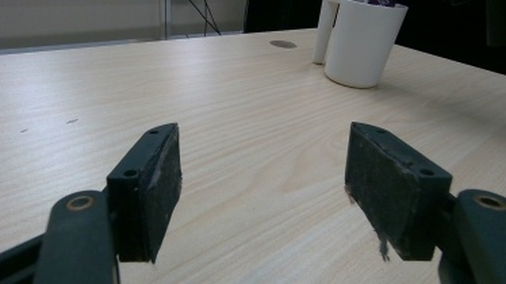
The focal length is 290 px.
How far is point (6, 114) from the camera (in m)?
0.235
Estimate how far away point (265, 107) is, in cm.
29.4
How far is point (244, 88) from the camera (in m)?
0.329
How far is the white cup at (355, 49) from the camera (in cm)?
32.9
